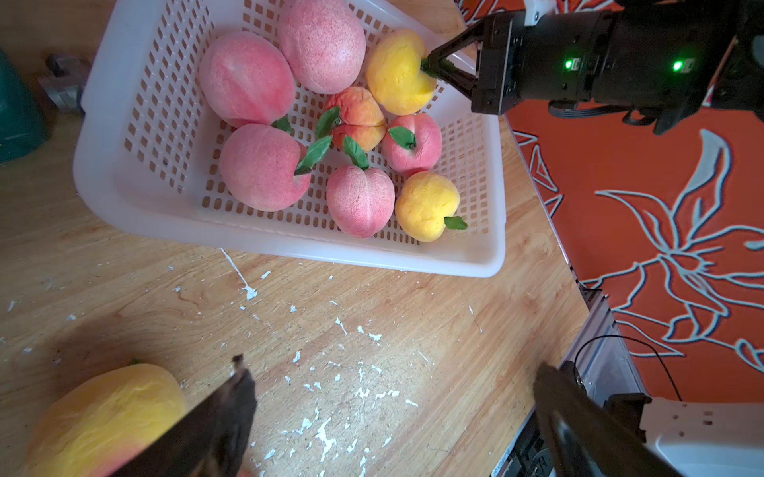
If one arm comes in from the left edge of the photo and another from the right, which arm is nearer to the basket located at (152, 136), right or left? left
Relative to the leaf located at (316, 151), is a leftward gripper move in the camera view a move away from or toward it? toward
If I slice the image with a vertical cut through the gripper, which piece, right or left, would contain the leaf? left
